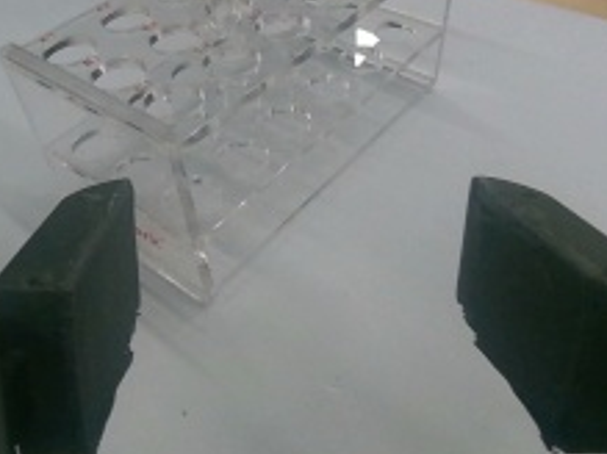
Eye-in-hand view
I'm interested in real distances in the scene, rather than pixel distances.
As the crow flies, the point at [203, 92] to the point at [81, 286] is 11 cm.
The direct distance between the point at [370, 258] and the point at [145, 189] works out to 8 cm.
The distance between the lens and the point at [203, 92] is 17 cm.
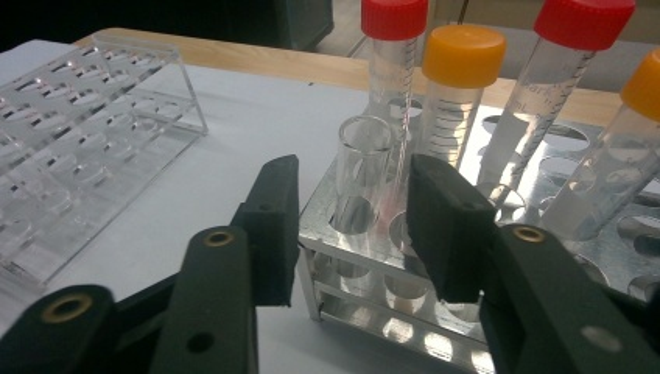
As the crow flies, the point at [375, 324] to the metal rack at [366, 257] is 6 cm.
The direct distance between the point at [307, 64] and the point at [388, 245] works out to 33 cm.
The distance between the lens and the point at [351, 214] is 11 cm.
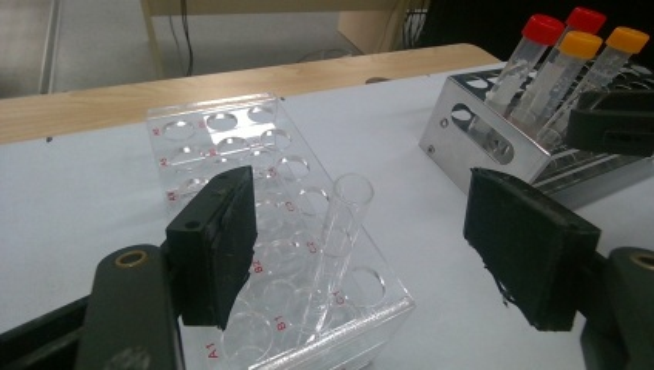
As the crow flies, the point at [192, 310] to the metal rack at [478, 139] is 25 cm.
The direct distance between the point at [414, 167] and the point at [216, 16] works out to 227 cm.
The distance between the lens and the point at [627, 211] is 29 cm.
